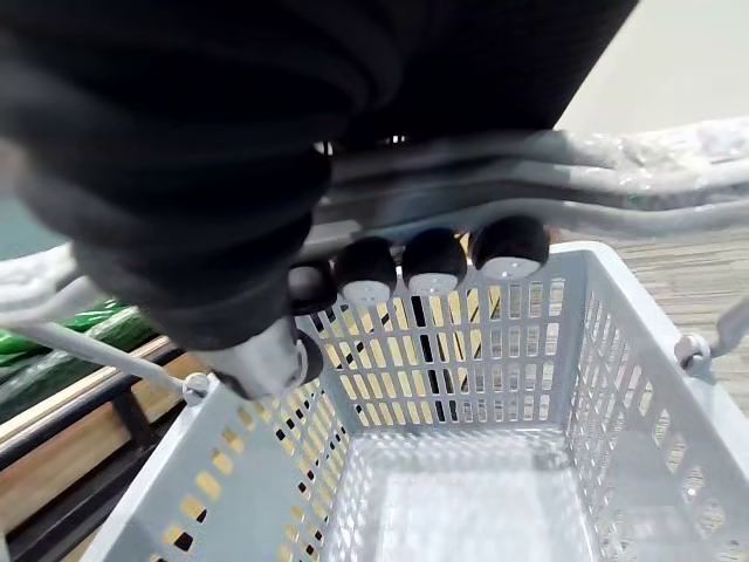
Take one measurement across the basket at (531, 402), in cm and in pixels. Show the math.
Physical span: about 23.8 cm
Edges: (200, 402), (733, 402)
Apparent span = 733 - 200 = 533 px
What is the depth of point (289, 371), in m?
0.090
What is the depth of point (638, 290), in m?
0.185
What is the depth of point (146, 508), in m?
0.158
